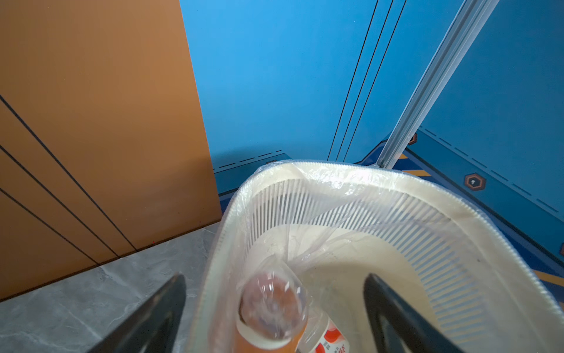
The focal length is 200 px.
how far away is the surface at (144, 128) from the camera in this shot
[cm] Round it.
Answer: Approx. 30 centimetres
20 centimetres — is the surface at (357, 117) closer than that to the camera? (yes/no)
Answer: No
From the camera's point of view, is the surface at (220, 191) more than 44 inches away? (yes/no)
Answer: No
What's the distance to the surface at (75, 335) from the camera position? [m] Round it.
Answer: Approx. 0.34 metres
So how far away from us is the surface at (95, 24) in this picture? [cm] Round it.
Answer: Approx. 21 centimetres
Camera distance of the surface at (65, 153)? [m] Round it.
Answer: Approx. 0.27 metres
